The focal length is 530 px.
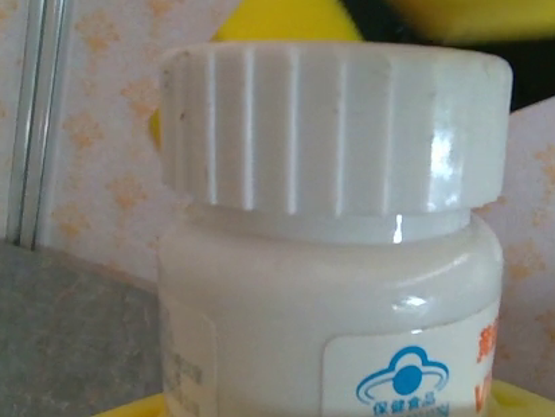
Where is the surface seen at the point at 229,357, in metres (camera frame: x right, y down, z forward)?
(-0.005, 0.015, 0.053)

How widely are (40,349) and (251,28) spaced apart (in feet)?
1.58

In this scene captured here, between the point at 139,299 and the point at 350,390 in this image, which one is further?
the point at 139,299

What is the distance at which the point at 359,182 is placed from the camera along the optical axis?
4.8cm

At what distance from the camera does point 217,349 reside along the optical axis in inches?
2.13

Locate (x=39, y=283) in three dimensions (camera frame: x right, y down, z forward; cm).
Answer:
(-27.0, 8.5, 62.1)

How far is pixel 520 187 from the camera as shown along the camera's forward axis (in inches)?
23.17

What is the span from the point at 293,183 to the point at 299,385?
2.0cm

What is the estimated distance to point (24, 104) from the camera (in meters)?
0.68

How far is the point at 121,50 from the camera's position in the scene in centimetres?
66.0

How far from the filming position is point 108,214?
717 millimetres

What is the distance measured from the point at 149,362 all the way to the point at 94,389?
0.215ft

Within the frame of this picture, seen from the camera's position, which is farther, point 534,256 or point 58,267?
point 58,267

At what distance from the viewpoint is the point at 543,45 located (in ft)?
0.37

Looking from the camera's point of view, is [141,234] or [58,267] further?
[141,234]

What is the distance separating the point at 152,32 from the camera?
0.65 m

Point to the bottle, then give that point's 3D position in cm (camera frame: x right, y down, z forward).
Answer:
(325, 334), at (0.5, 1.2, 5.0)

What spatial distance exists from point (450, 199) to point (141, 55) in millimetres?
657
